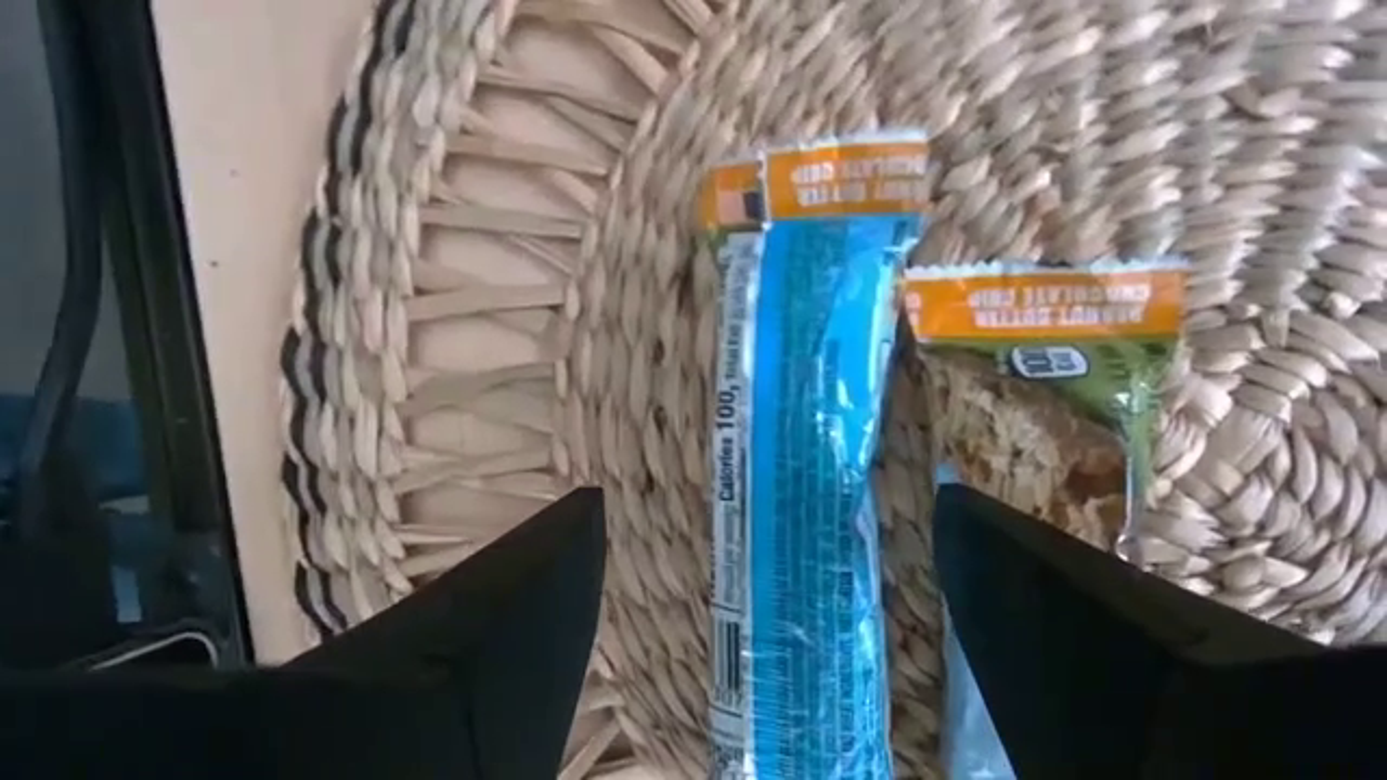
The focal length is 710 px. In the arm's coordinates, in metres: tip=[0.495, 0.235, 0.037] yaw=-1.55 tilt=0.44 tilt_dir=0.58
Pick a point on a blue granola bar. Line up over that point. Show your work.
Blue granola bar: at (807, 436)
Going straight down, the gripper lands at: (779, 500)
Error right in the image ≈ 0.004 m
Error up in the image ≈ 0.010 m
Image right, in the arm's axes = (cos(yaw), sin(yaw)) = (cos(-1.55), sin(-1.55)) = (0.021, -1.000)
Image up, in the arm's axes = (-sin(yaw), cos(yaw)) = (1.000, 0.021)
Move = error right × image right + error up × image up = 0.004 × (0.021, -1.000) + 0.010 × (1.000, 0.021) = (0.010, -0.004) m
Target = tip + move = (0.495, 0.235) + (0.010, -0.004) = (0.505, 0.231) m
Distance to move = √(0.010² + (-0.004)²) = 0.011 m
Lined up already (within 0.02 m)? 0.011 < 0.02, so yes
